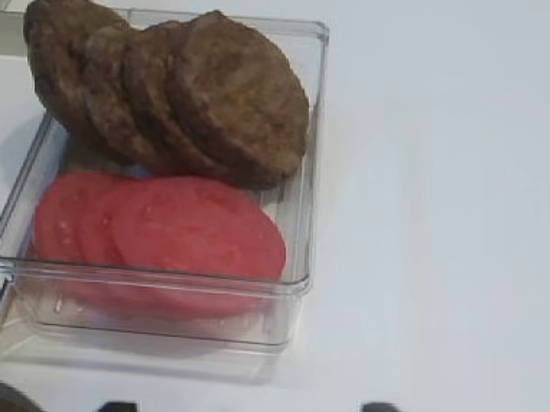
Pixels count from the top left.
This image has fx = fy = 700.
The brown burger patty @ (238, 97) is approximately 80 millimeters in width.
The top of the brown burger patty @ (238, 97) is 64 millimeters above the table.
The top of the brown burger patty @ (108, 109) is 64 millimeters above the table.
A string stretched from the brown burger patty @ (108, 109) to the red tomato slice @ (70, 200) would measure 46 millimeters.
